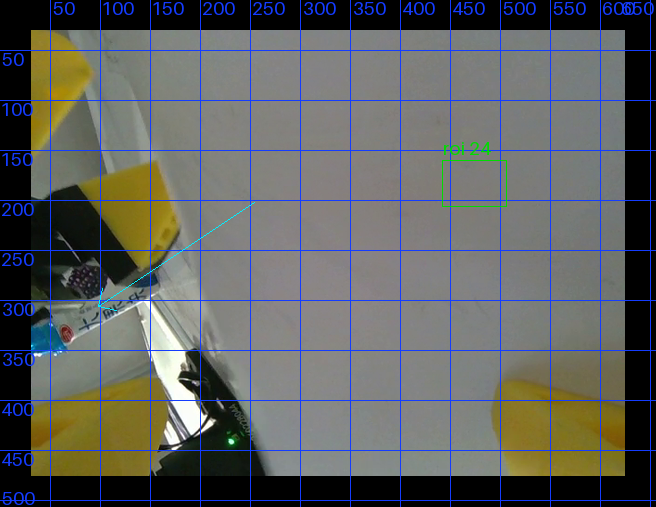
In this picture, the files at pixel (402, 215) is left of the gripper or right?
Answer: right
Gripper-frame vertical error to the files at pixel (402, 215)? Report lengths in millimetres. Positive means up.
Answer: +40
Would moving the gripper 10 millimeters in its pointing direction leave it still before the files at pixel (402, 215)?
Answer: yes
